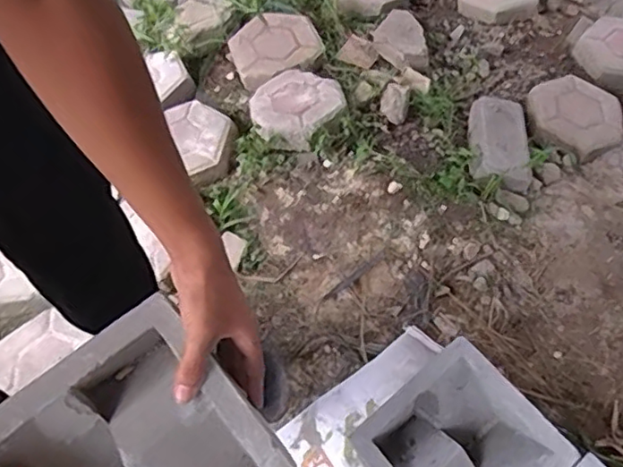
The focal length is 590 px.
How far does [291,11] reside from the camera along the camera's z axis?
1.383m

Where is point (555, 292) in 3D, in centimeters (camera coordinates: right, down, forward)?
(42.2, 10.3, 98.5)

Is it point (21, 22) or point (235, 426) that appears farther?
point (235, 426)

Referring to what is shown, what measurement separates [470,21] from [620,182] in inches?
21.76

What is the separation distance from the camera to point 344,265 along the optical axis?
3.569ft

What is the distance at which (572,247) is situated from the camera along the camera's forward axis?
3.417 ft

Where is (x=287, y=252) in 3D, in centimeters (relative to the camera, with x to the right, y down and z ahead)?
(-4.1, 3.5, 111.9)

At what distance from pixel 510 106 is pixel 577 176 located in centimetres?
20.0

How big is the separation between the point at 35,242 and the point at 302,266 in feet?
1.708

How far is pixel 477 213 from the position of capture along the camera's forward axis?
108.6 cm

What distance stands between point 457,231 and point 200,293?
67.0 cm

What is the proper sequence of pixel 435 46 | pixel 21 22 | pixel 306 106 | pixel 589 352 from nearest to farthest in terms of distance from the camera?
pixel 21 22 → pixel 589 352 → pixel 306 106 → pixel 435 46

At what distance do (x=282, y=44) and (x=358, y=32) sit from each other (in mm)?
201

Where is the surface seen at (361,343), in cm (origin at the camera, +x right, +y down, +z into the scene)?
(8.7, 18.6, 100.9)

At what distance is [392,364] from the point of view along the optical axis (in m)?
0.968

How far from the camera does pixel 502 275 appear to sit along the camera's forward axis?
1016mm

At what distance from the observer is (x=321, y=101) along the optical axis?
1.218 meters

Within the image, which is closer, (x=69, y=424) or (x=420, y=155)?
(x=69, y=424)

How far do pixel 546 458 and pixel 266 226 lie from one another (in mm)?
644

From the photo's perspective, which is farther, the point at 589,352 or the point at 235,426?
the point at 589,352

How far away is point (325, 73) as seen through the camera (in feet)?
4.279

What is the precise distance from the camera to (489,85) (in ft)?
4.259

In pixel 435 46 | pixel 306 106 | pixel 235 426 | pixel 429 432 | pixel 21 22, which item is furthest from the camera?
pixel 435 46
